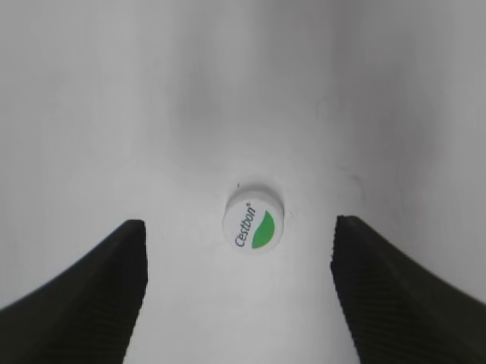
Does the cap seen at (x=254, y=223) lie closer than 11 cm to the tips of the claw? Yes.
